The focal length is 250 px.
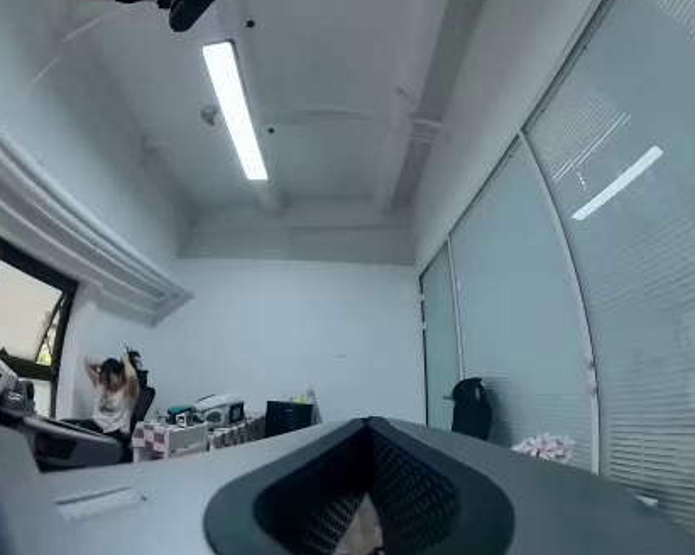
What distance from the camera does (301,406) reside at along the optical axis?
2129 mm

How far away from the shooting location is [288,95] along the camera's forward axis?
2.082m

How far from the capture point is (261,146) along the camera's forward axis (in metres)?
1.938

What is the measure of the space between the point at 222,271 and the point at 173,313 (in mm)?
792

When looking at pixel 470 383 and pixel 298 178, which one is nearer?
pixel 470 383

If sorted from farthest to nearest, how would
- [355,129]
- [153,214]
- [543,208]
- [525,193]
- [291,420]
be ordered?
[153,214] → [355,129] → [291,420] → [525,193] → [543,208]

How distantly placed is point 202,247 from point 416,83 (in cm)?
308.6

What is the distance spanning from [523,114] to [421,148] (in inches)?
66.04

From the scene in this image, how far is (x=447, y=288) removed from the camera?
2.121 m

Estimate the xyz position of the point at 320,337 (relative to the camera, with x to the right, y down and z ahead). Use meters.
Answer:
(-0.301, 0.651, 2.733)

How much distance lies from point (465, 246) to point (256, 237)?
255.4 centimetres

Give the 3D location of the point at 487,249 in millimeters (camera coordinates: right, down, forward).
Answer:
(898, -190, 1496)

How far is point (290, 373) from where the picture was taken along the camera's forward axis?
8.477 ft

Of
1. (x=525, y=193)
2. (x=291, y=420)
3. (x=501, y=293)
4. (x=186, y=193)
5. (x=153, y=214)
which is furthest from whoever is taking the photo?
(x=186, y=193)

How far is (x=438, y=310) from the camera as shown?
7.532 feet

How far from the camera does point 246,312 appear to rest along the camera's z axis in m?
2.824

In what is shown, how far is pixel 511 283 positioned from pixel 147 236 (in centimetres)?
353.1

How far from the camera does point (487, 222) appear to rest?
1507 mm

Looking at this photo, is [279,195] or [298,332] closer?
[298,332]

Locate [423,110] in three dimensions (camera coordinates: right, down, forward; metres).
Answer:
(0.704, -1.636, 2.192)

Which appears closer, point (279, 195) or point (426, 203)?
point (426, 203)

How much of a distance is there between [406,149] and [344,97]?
91.8 centimetres

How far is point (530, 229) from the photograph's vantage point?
109.2 cm
